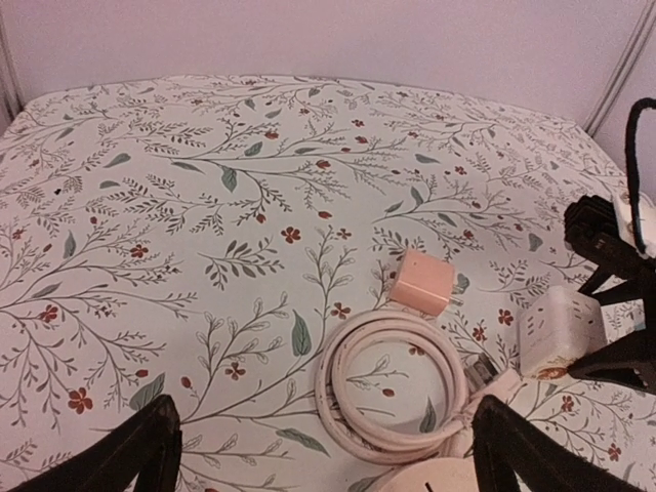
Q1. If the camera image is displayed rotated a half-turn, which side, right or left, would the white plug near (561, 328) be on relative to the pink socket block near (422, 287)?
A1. Left.

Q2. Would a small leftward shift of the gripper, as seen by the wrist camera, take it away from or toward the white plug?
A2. Away from.

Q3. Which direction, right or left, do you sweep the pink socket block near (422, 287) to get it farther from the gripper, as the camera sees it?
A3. Right.

